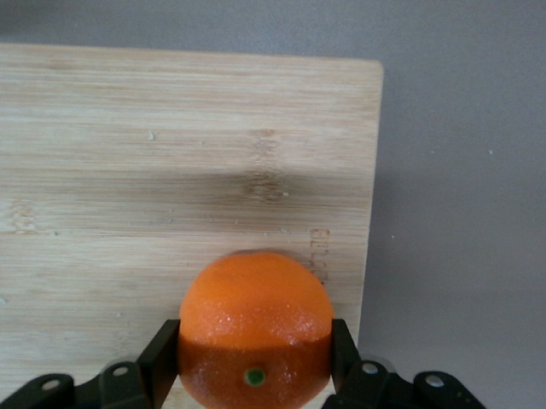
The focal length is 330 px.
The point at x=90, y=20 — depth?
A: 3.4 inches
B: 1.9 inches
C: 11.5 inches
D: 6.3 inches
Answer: D
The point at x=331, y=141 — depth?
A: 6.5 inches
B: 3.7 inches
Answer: A
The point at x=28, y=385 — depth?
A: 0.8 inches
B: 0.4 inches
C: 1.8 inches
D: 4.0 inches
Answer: D
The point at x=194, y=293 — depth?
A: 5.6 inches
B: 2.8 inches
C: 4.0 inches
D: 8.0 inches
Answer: A
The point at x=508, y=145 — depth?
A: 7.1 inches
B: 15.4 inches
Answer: A
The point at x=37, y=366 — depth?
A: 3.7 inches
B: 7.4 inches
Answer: B
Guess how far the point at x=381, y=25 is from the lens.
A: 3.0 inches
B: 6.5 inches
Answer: B
